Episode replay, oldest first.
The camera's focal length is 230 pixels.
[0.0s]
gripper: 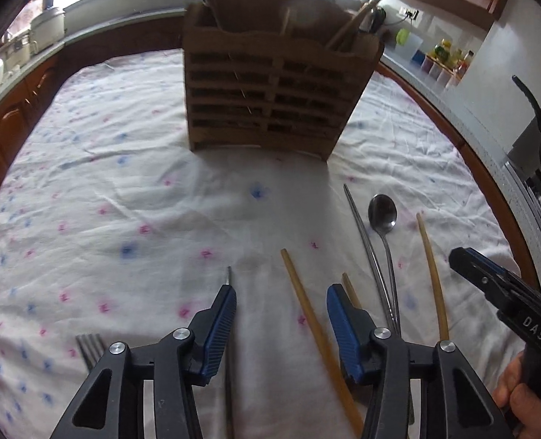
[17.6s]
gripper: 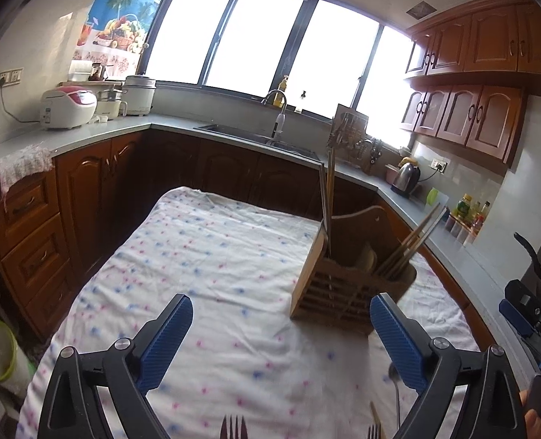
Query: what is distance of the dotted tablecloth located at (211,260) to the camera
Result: Estimated at 38.5 centimetres.
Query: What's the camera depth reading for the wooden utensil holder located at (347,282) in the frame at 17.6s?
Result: The depth is 28.0 centimetres.
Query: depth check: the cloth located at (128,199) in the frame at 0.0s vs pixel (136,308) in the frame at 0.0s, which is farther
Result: The cloth located at (128,199) in the frame at 0.0s is the farther one.
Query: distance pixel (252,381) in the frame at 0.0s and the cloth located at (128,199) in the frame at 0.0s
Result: Looks like 16.1 centimetres.
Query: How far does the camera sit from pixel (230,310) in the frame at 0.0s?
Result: Roughly 10.7 centimetres.
